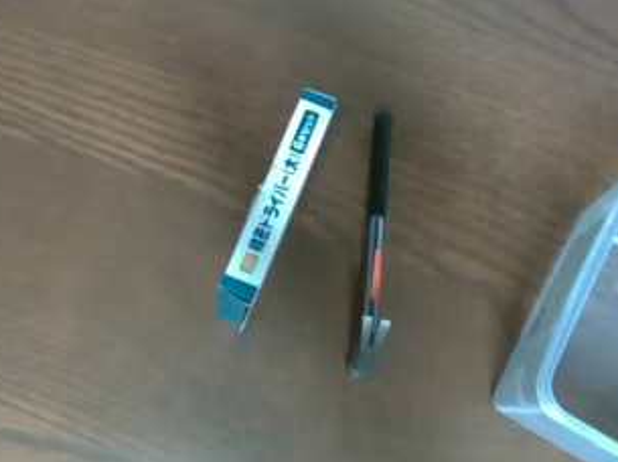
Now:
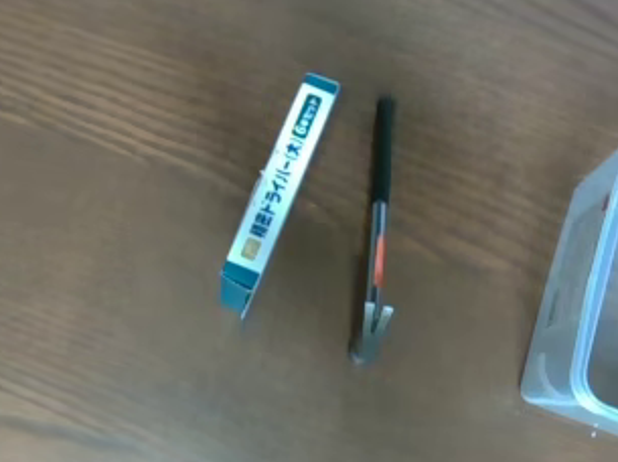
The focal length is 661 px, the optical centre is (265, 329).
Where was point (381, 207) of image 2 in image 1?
[379, 221]
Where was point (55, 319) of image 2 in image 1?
[54, 332]
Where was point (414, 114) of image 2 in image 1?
[411, 129]
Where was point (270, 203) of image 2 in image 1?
[268, 218]
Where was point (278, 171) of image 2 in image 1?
[276, 185]
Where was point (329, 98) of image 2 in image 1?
[327, 113]
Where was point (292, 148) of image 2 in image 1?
[290, 163]
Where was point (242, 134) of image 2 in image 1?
[240, 149]
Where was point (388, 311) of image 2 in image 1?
[385, 324]
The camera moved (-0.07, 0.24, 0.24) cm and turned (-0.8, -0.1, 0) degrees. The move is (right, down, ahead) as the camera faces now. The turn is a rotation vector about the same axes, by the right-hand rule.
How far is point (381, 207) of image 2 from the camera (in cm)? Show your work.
Same point in image 1: (379, 221)
Lens distortion: small
With the camera's turn undone = (379, 221) rotated by (0.8, 0.1, 0) degrees = (380, 211)
Shift in y = 211 - 207 = 4 px, too small to triangulate
Depth: about 42.7 cm
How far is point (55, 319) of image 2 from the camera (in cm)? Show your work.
Same point in image 1: (54, 332)
Lens distortion: small
With the camera's turn undone = (54, 332) rotated by (0.8, 0.1, 0) degrees = (55, 323)
Shift in y = 323 - 319 = 4 px, too small to triangulate
Depth: about 42.7 cm
